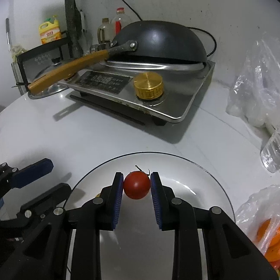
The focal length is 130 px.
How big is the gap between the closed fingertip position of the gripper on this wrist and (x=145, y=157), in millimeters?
31

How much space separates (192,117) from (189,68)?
0.10 metres

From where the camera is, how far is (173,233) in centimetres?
11.2

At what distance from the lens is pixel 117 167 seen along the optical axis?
0.15 metres

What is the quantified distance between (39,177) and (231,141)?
309 millimetres

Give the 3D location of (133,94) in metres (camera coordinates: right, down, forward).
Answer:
(-0.010, -0.065, 0.181)

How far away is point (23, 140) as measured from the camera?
0.21 metres

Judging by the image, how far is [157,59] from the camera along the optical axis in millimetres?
245

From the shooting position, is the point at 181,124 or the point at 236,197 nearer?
the point at 236,197

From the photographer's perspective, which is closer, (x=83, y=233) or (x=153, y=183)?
(x=83, y=233)

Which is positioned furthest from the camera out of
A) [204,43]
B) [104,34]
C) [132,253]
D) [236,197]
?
[104,34]

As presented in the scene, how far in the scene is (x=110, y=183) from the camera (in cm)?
14.2

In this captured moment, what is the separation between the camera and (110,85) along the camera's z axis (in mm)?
203

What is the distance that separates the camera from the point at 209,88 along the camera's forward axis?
0.37m

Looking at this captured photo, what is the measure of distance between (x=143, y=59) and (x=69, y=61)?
0.37m

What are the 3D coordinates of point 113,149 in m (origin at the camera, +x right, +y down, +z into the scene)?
(-0.040, 0.015, 0.199)

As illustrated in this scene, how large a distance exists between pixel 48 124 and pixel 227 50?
0.62 m

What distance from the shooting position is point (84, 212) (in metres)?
0.07

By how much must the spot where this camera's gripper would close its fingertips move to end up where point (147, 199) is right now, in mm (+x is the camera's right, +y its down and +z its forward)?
(11, 30, 11)

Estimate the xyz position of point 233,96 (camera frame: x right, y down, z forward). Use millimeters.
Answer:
(219, -101, 239)

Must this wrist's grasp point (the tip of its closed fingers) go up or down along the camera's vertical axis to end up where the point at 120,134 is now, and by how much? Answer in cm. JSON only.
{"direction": "up", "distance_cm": 4.6}

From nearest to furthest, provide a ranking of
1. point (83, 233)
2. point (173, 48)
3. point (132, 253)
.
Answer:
point (83, 233), point (132, 253), point (173, 48)

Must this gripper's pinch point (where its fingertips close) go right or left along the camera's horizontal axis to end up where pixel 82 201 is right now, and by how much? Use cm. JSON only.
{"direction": "left", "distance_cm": 5.9}

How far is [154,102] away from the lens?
16.7cm

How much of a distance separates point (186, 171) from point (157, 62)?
212 mm

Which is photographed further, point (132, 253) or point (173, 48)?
point (173, 48)

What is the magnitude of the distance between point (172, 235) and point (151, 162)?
8.9cm
